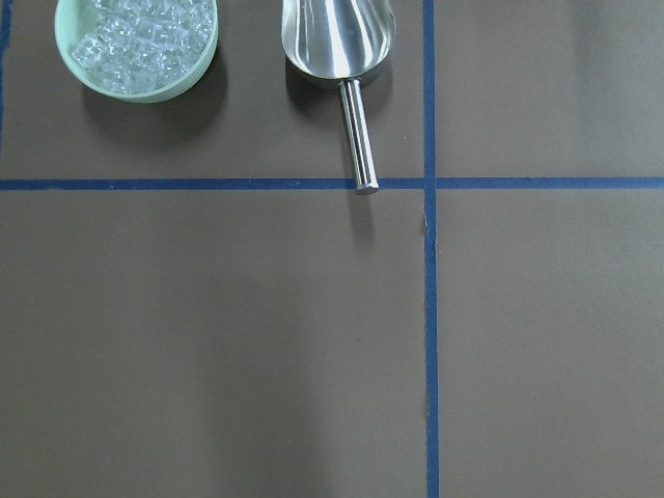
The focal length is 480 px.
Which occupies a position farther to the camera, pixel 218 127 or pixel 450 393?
pixel 218 127

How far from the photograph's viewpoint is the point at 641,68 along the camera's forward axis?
0.43 meters

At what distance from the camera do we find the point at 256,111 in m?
0.44

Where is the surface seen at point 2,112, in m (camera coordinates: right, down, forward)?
(-0.309, -0.126, 0.447)

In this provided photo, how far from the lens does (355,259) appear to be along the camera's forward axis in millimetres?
424

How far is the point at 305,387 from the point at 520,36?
0.37 metres

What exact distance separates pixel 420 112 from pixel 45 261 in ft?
1.20

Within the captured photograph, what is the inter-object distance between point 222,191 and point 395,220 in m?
0.16

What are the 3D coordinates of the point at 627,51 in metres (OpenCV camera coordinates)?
(0.266, -0.178, 0.433)

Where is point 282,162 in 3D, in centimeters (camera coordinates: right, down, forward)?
(-4.6, -7.7, 43.4)

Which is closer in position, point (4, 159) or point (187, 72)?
point (187, 72)

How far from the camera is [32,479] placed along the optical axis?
16.40 inches

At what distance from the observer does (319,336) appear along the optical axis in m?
0.42

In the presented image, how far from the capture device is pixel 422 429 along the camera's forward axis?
409mm

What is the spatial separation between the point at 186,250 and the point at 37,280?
0.14 m

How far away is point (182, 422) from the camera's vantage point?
417 millimetres

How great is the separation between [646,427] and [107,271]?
48.6 centimetres

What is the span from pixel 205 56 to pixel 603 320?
40.1 cm

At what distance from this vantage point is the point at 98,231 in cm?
43.4

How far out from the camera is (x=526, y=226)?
0.42 meters
